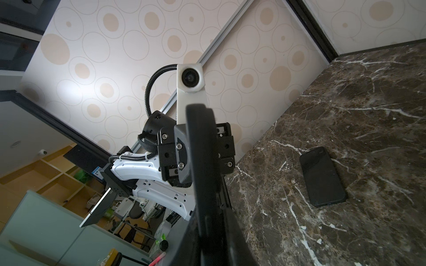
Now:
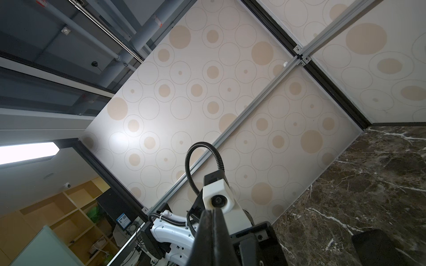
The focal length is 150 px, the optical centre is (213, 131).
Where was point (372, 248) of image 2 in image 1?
[314, 162]
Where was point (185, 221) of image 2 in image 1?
[145, 155]
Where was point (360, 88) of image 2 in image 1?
[332, 11]
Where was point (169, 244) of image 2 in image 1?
[135, 181]
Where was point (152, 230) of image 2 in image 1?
[113, 169]
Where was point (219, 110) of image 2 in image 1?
[181, 47]
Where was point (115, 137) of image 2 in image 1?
[63, 86]
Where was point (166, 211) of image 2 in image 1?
[126, 152]
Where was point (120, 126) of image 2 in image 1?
[65, 73]
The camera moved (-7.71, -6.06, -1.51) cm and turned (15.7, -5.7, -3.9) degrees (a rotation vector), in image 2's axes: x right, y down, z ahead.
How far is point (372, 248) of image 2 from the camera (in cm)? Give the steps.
In image 1: (314, 162)
Lens distortion: small, but non-square pixels can throw off triangulation
Depth by eye ≈ 35.7 cm
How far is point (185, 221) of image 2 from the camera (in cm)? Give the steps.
In image 1: (145, 155)
Lens distortion: small, but non-square pixels can throw off triangulation
Depth by eye ≈ 38.1 cm
